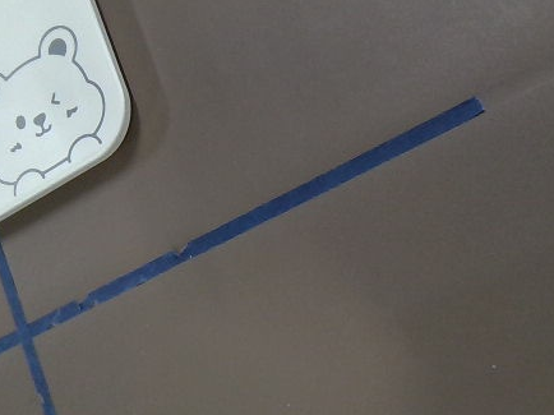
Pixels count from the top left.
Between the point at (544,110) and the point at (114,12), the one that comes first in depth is the point at (544,110).
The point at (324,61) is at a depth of 33.5 cm.
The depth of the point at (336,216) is 32.5 cm.
